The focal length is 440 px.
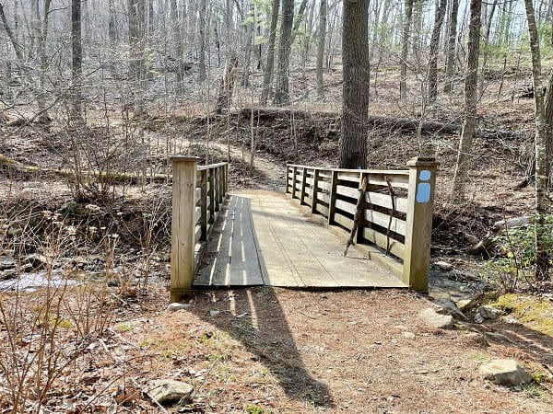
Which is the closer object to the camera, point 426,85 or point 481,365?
point 481,365

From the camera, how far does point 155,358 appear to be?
109 inches

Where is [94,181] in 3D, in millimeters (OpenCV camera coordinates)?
(-3915, -546, 9520)

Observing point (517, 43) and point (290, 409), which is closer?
point (290, 409)

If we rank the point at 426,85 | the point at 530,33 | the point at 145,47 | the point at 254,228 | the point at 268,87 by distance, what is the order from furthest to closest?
the point at 268,87 > the point at 145,47 > the point at 426,85 > the point at 254,228 > the point at 530,33

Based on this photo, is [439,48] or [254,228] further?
[439,48]

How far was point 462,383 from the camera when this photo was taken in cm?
255

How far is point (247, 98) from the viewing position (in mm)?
22618

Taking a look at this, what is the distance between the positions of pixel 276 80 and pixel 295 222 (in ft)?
49.5

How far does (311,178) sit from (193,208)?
233 inches

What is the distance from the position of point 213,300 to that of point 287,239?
8.50 feet

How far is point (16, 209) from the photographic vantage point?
9.02 metres

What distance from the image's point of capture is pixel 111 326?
3.45 meters

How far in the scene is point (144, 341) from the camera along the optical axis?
3.07m

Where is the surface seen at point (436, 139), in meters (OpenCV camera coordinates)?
(5.00, -2.12, 13.66)

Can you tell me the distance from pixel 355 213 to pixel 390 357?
312 centimetres

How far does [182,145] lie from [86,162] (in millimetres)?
6571

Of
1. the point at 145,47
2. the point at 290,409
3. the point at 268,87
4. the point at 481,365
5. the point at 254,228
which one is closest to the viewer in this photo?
the point at 290,409

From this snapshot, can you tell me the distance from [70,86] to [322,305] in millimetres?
7324

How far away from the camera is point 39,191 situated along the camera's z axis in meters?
9.92

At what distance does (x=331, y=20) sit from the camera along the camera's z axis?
34.0m

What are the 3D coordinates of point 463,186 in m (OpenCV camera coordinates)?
(4.15, -0.46, 9.71)

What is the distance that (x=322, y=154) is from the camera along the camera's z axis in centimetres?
1698
